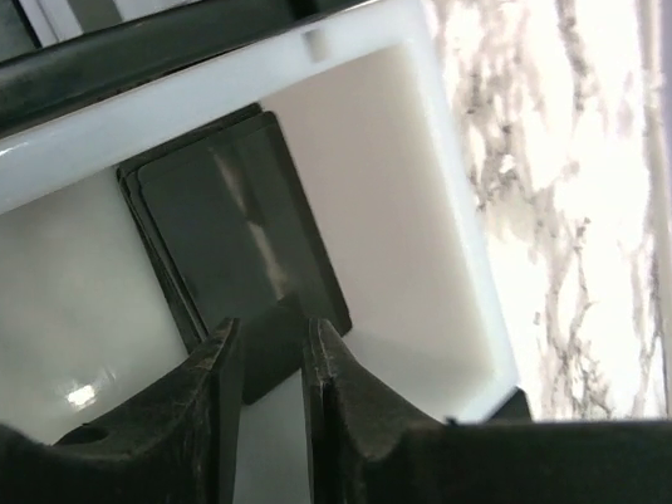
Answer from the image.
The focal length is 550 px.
How far is the surface at (325,313) from the surface at (244,64)? Round it.
Around 0.12 m.
Where along the depth axis is the surface at (140,210), counting from the camera? Round it.
0.17 m.
Tell me whether the surface at (244,64) is closer to the camera than the surface at (462,221).
Yes.
